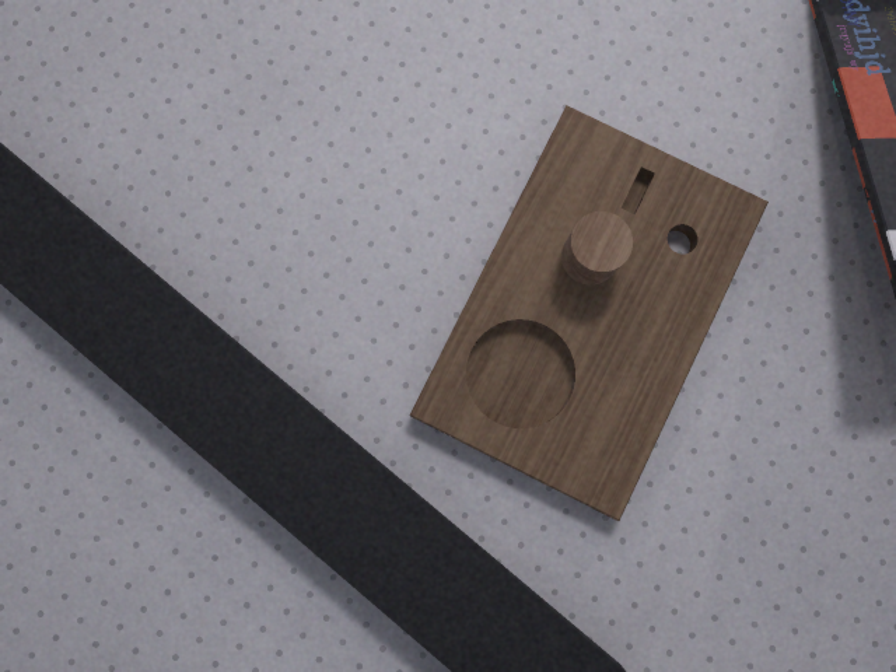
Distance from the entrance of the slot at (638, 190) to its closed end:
0.6 centimetres
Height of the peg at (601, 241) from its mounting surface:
2.0 centimetres
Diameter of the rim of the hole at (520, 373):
3.4 centimetres
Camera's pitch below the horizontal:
83°
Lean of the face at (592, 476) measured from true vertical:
90°
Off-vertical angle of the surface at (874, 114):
72°
